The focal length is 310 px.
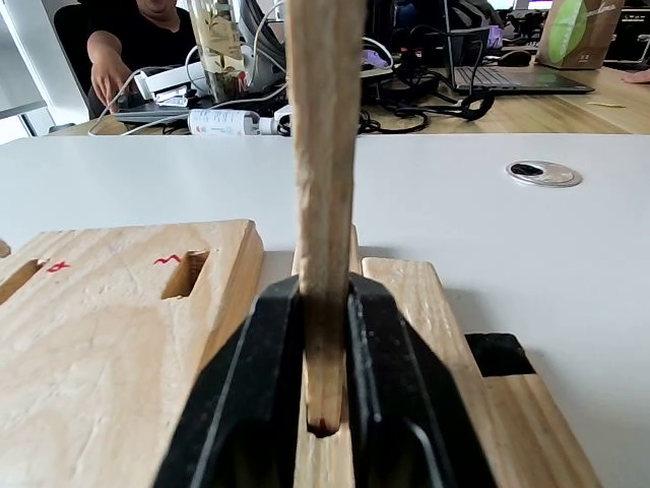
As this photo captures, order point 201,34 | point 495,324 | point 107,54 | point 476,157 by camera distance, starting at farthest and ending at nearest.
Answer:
point 107,54
point 201,34
point 476,157
point 495,324

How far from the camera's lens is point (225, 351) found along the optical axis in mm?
66

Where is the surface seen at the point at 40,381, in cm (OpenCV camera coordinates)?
(-10.1, 4.2, 10.9)

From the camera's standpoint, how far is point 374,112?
551 millimetres

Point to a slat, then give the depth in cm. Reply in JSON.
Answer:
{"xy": [447, 337], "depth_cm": 12.0}

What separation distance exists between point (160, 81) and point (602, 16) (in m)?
1.090

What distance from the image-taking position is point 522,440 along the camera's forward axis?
9.2 centimetres

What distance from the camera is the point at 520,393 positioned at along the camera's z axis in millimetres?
105

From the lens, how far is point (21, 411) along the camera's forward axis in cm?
10.0

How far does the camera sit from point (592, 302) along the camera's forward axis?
15.8 cm

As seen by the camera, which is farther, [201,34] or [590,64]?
[590,64]

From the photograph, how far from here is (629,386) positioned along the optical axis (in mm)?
121

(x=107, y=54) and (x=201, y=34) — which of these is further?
(x=107, y=54)

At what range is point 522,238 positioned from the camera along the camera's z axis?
0.673 ft

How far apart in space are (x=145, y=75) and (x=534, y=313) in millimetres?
765

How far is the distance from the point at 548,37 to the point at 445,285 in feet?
3.889

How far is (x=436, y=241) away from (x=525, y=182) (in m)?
0.131

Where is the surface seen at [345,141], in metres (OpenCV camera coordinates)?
(0.004, -0.024, 0.061)
